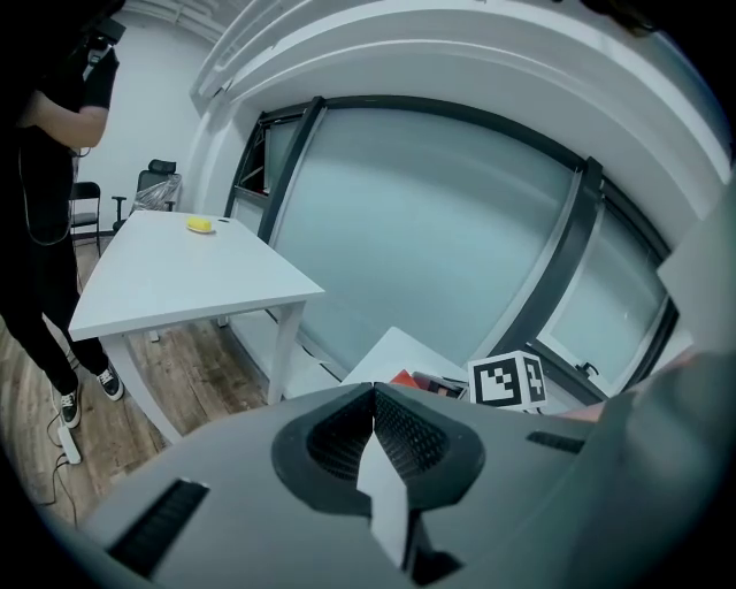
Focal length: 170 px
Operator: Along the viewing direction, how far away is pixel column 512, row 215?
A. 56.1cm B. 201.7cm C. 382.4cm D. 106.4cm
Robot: A
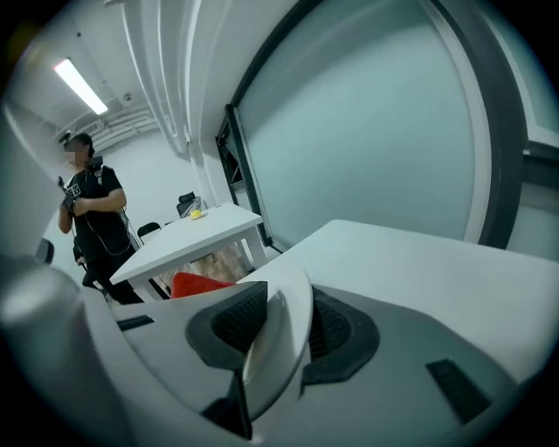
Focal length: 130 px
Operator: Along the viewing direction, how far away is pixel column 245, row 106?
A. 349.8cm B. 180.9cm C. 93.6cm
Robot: C
